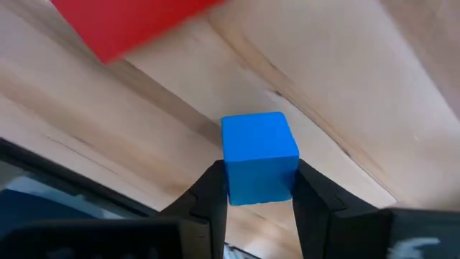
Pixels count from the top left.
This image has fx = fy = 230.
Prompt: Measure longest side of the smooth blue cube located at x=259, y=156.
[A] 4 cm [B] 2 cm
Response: [A] 4 cm

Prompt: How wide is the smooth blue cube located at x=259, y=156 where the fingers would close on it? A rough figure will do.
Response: 3 cm

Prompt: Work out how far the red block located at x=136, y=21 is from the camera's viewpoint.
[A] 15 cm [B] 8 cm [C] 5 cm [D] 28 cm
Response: [B] 8 cm

